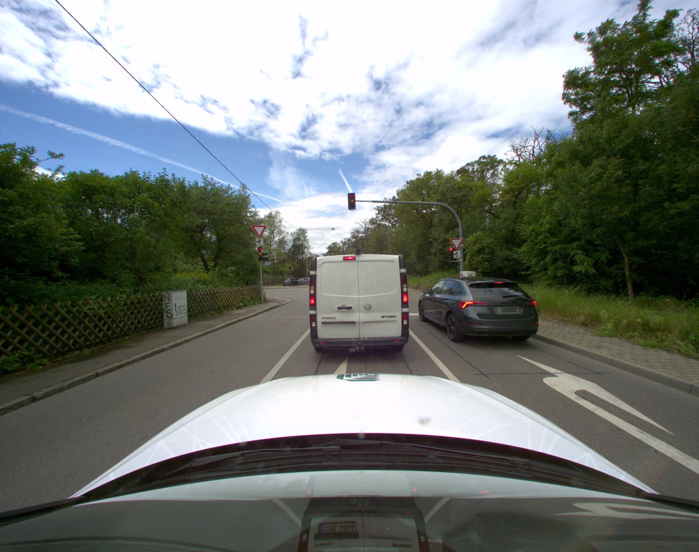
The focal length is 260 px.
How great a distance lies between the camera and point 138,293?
8257 millimetres

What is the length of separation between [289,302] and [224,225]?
5.91 m

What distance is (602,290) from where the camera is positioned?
11.1 metres

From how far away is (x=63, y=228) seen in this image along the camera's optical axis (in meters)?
4.73

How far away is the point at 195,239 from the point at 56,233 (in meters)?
9.82

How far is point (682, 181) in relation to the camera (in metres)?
8.15

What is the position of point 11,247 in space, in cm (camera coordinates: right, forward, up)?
(-578, 441, 46)

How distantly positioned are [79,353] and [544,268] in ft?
63.5

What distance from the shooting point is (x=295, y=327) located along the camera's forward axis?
792 centimetres

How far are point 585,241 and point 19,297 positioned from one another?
2006cm

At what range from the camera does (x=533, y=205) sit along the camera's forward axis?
15.2 m

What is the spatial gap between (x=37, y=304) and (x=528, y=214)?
19129 mm

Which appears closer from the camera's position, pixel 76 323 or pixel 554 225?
pixel 76 323

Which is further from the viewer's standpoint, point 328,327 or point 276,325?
point 276,325

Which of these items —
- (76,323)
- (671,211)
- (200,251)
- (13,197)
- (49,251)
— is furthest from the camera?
(200,251)

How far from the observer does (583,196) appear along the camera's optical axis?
33.0ft

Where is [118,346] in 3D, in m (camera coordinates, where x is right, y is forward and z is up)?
(-5.53, 6.13, -1.67)

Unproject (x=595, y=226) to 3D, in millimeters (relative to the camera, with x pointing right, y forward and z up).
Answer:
(10249, 11145, 2017)

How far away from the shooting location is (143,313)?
7.10 metres

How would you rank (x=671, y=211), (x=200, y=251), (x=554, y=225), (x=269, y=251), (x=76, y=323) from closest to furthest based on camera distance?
1. (x=76, y=323)
2. (x=671, y=211)
3. (x=554, y=225)
4. (x=200, y=251)
5. (x=269, y=251)

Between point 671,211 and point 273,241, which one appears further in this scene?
point 273,241

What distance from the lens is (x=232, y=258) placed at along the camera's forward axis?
50.1ft

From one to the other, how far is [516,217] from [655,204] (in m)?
9.40
